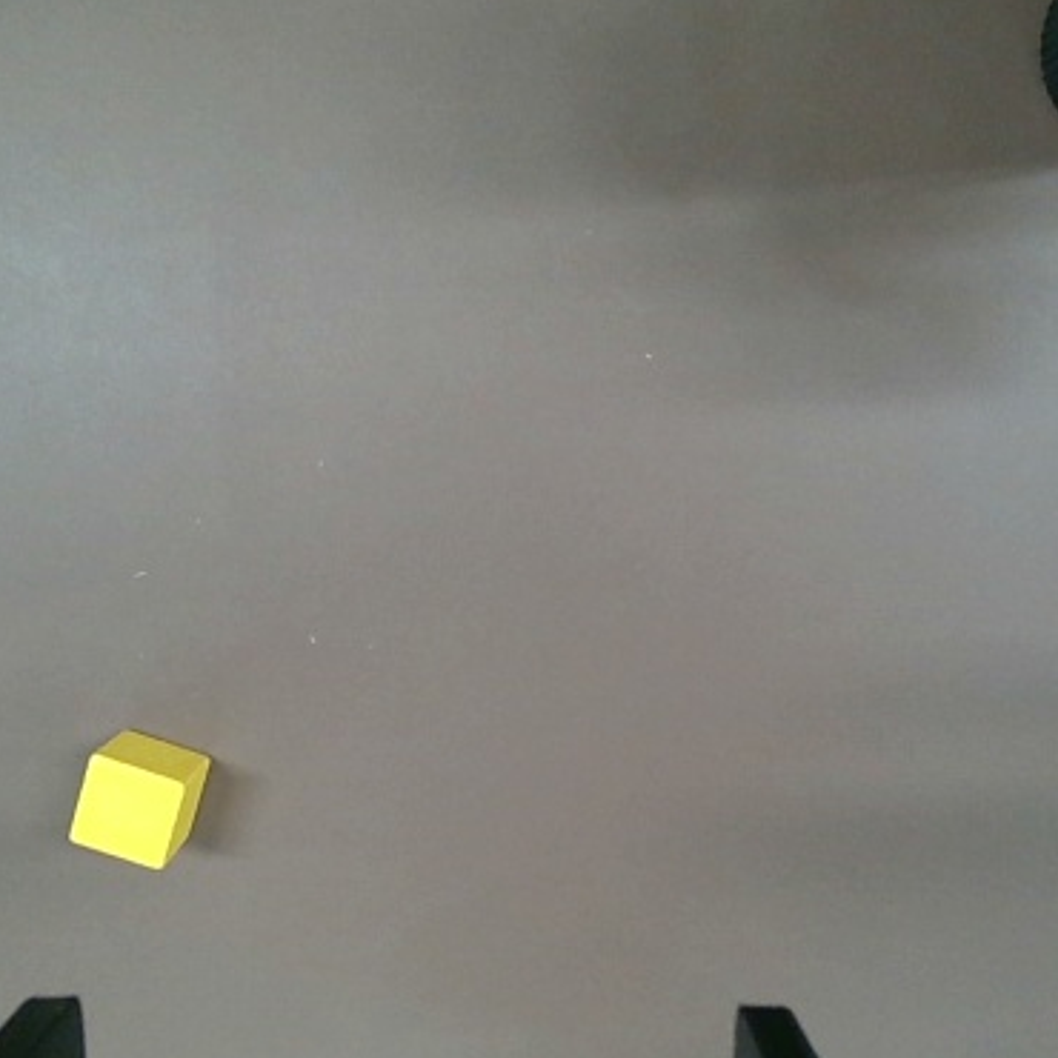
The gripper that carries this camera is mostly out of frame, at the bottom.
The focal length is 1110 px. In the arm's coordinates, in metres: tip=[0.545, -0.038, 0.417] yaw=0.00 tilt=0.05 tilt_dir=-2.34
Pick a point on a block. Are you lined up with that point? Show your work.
Block: pixel (138, 790)
Going straight down, the gripper lands at: (492, 622)
Offset right in the picture ≈ -0.175 m
Offset up in the picture ≈ -0.076 m
Picture right, in the arm's axes = (cos(yaw), sin(yaw)) = (cos(0.00), sin(0.00)) = (1.000, 0.000)
Picture up, in the arm's axes = (-sin(yaw), cos(yaw)) = (0.000, 1.000)
Move = offset right × picture right + offset up × picture up = -0.175 × (1.000, 0.000) + (-0.076) × (0.000, 1.000) = (-0.175, -0.076) m
New position = tip + move = (0.545, -0.038) + (-0.175, -0.076) = (0.370, -0.114) m
Distance to move = √((-0.175)² + (-0.076)²) = 0.191 m
Lined up (within 0.02 m)? 0.191 ≥ 0.02, so no
